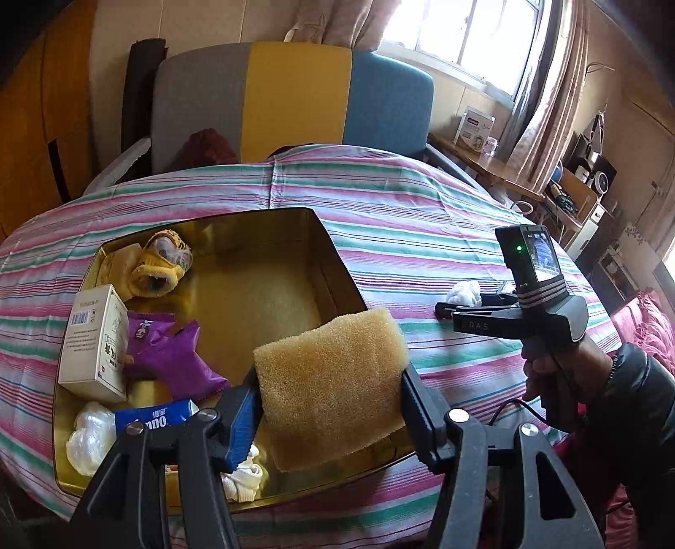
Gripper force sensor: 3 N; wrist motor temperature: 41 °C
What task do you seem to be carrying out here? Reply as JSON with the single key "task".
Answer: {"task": "moving items into or out of a gold tray"}
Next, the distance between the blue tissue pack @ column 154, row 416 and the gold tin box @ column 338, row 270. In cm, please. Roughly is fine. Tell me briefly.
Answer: It's about 21 centimetres.
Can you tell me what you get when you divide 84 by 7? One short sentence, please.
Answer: 84 divided by 7 is 12.
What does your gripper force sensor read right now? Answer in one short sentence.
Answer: My gripper force sensor reads 3 N.
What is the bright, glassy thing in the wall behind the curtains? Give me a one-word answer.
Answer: Window
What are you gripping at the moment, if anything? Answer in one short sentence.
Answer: I'm holding a tan sponge between my jaws.
